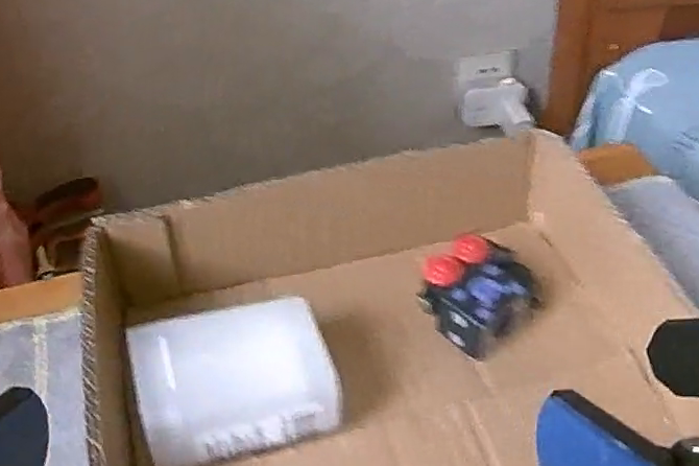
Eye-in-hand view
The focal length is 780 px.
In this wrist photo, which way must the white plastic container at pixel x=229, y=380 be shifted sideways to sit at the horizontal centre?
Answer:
right
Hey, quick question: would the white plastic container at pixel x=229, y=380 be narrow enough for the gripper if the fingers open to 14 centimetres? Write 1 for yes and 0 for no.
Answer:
1
